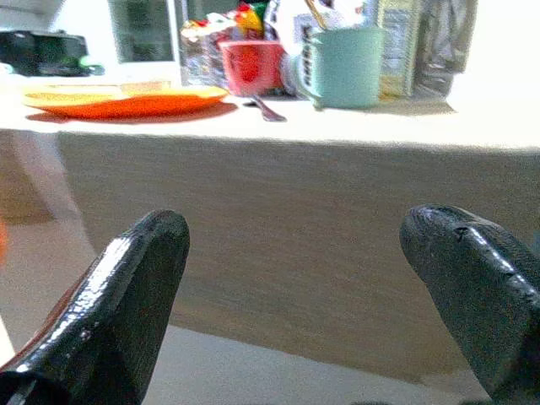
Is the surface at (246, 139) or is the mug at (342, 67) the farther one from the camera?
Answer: The mug at (342, 67).
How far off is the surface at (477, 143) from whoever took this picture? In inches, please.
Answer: 7 inches.
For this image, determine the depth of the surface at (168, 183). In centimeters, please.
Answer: 25 centimeters.
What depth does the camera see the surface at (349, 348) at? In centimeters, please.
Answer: 26 centimeters.
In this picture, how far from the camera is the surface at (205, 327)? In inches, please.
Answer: 12 inches.
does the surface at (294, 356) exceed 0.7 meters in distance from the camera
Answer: No.
